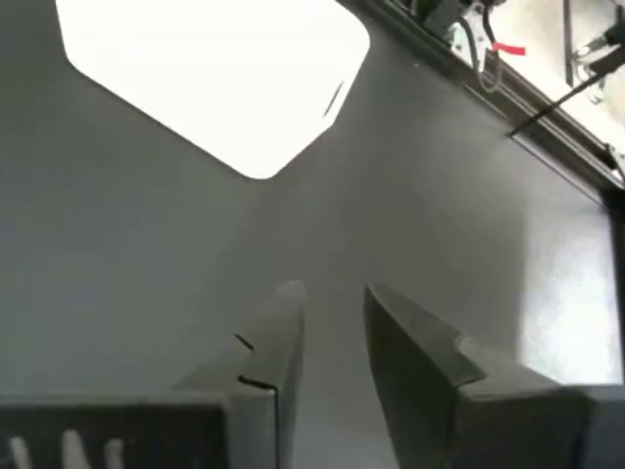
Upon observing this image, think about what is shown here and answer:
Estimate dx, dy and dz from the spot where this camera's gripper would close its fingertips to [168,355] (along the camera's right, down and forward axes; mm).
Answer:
(-93, 53, 139)

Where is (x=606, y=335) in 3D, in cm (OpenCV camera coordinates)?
(31.5, 10.8, 46.0)

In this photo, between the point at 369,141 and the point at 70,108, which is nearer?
the point at 70,108

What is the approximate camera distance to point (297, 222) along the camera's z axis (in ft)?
1.076

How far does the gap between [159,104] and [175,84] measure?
0.026m

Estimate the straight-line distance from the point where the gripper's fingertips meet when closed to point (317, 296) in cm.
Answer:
20.4

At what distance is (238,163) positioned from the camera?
1.043ft

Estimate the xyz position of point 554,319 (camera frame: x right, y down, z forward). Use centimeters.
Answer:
(24.2, 8.5, 42.9)

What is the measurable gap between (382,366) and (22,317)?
0.214m

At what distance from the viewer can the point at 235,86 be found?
0.905 ft

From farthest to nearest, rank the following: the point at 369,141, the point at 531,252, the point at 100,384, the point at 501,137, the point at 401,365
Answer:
the point at 501,137, the point at 531,252, the point at 369,141, the point at 100,384, the point at 401,365

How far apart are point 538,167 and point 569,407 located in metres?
0.558

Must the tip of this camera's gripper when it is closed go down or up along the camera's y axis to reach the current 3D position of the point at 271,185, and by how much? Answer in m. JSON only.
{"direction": "up", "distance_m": 0.056}

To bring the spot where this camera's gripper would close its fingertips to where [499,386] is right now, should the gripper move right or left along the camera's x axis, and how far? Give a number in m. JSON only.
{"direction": "right", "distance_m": 0.018}

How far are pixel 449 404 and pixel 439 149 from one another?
1.368 ft

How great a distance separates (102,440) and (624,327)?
1.921ft

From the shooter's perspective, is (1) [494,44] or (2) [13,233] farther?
(1) [494,44]

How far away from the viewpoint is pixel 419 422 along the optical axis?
74 millimetres

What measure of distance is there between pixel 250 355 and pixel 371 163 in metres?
0.341

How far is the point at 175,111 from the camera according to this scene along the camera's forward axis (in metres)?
0.305

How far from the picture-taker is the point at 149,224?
0.895 feet

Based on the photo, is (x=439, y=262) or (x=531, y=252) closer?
(x=439, y=262)

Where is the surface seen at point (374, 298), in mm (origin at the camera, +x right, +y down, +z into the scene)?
(14, 15, 97)

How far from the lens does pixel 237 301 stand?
28.2 cm

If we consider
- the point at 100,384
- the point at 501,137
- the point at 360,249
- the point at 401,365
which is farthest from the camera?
the point at 501,137

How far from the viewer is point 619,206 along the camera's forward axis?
574 millimetres

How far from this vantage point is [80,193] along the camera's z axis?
25.9 cm
